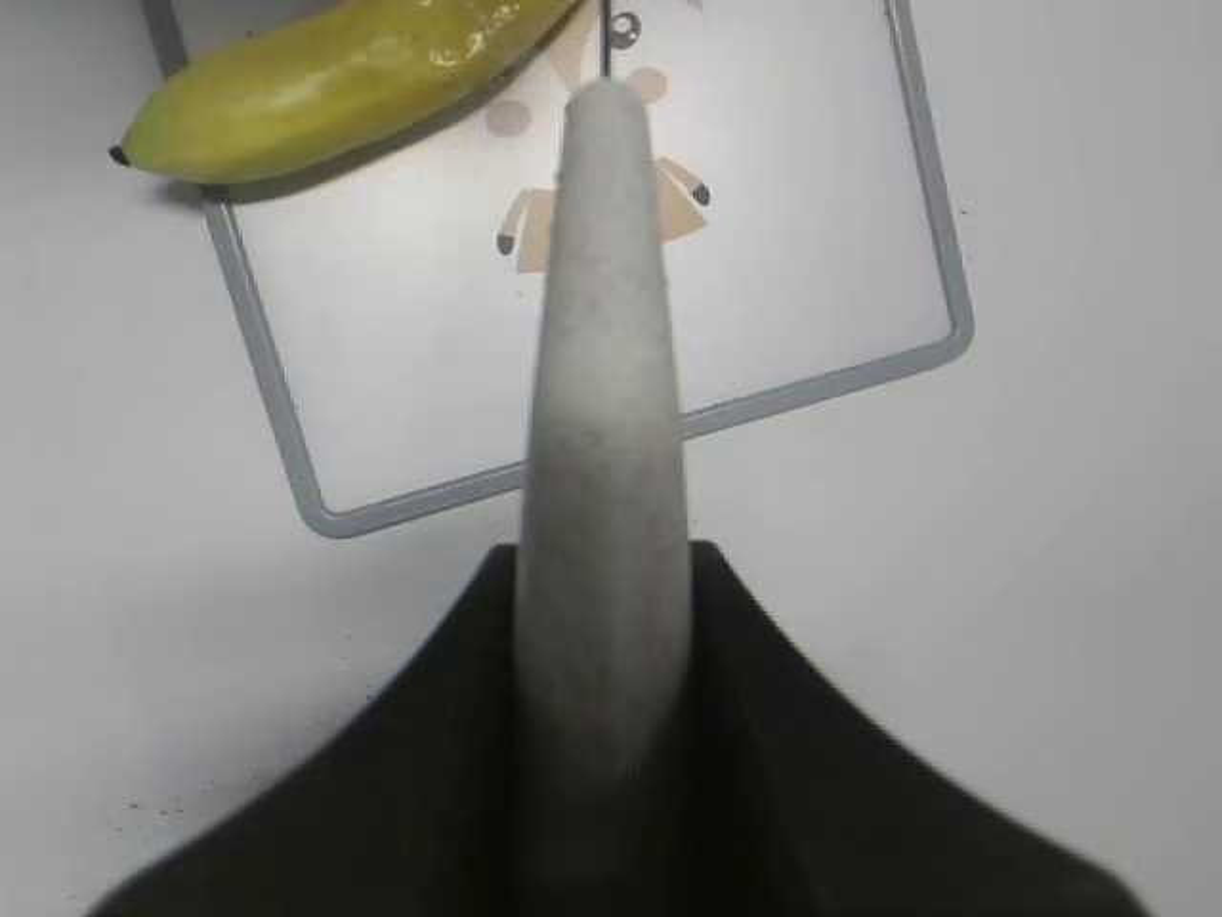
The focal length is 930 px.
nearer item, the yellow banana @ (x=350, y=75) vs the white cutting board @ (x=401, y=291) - The yellow banana.
